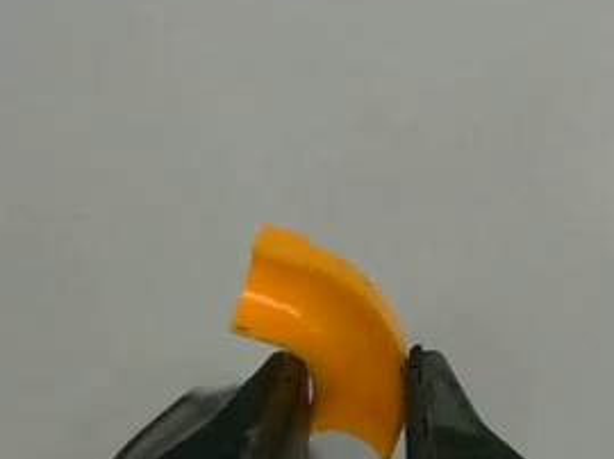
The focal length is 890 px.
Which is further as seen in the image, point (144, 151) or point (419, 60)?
point (144, 151)

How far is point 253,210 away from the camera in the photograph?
0.39m

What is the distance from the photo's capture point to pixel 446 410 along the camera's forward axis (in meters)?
0.11

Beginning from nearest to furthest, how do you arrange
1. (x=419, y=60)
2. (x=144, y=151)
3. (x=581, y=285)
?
(x=581, y=285) < (x=419, y=60) < (x=144, y=151)

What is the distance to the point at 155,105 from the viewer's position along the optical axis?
40.2 centimetres

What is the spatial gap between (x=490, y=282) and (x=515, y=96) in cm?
7.5

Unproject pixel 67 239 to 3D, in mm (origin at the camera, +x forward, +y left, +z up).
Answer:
(413, 107, -5)

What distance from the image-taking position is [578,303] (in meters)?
0.34

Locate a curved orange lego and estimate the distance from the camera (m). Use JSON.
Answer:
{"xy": [317, 314], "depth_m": 0.137}

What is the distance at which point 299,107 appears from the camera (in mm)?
381

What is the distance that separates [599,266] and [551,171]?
0.138 ft

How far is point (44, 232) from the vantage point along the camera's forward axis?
0.42 m

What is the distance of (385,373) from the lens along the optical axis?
13.7 centimetres

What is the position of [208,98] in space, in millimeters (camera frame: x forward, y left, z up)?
(394, 42, 56)

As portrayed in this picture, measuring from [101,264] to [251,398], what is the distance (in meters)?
0.30

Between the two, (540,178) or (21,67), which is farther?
(21,67)

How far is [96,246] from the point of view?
40.9 cm

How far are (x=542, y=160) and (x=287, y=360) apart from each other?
238 mm
